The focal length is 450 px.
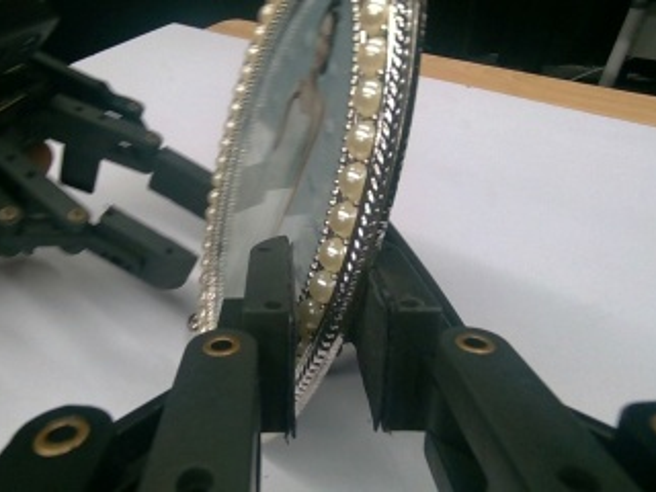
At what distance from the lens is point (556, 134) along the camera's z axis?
34.3 cm

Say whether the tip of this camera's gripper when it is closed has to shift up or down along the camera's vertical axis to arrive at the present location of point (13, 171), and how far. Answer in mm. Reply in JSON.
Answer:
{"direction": "up", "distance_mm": 35}

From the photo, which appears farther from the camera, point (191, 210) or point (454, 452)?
point (191, 210)

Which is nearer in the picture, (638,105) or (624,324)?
(624,324)

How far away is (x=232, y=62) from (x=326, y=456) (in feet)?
1.335

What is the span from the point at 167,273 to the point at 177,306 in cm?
5.3

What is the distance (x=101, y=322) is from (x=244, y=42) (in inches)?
15.40

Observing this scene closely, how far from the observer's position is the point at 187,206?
226 millimetres

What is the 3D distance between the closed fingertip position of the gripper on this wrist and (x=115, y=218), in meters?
0.103

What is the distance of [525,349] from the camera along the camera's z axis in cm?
21.0

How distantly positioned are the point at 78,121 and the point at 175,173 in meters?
0.049

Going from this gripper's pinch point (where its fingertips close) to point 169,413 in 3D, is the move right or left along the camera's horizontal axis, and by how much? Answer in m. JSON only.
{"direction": "left", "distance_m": 0.018}

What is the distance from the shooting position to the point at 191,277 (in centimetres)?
24.2

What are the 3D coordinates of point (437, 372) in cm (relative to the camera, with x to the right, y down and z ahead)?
(1.7, 2.0, 7.3)

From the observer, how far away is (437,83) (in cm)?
40.9

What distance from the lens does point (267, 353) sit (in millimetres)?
76

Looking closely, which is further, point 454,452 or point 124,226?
point 124,226

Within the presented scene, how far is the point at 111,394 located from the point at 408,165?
0.764ft

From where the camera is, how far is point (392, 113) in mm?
85

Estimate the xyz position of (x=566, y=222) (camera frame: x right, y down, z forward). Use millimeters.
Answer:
(138, -14, 273)

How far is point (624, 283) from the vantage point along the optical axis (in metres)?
0.240

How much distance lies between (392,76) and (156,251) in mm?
125

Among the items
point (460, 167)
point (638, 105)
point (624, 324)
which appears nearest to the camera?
point (624, 324)

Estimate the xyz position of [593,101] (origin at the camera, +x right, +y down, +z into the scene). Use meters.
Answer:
(0.229, -0.126, 0.409)

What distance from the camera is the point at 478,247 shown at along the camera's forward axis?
0.259 metres

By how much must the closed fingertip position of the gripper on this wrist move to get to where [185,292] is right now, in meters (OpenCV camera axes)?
(-0.075, 0.018, 0.122)

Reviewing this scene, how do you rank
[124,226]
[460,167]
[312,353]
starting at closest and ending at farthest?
[312,353] < [124,226] < [460,167]
